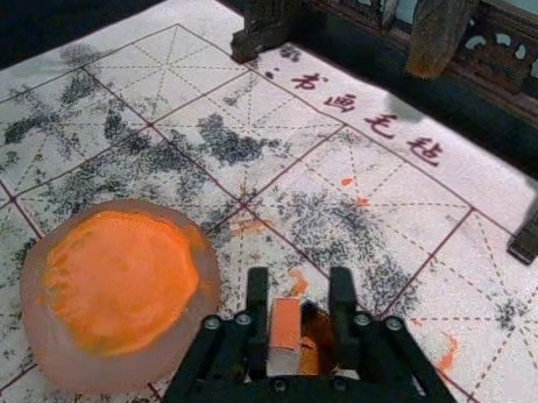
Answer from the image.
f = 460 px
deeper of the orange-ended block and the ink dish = ink dish
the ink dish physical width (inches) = 4
